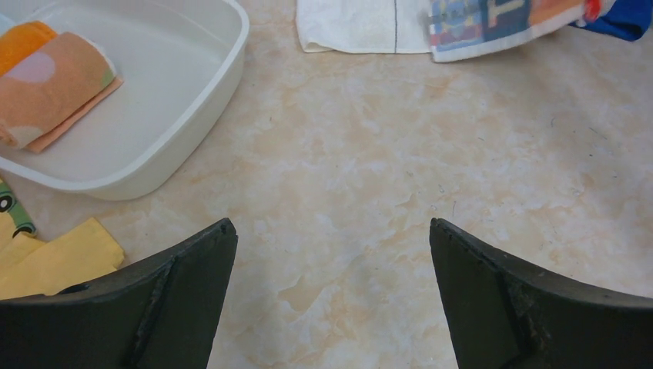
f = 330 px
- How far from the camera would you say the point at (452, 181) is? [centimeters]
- 37.4 centimeters.
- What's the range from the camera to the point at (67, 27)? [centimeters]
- 45.3 centimeters.
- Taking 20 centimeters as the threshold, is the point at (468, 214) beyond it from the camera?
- Yes.
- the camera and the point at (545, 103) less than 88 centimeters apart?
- Yes.
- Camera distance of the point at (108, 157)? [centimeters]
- 37.1 centimeters.
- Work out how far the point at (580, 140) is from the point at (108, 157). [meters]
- 0.561 meters.
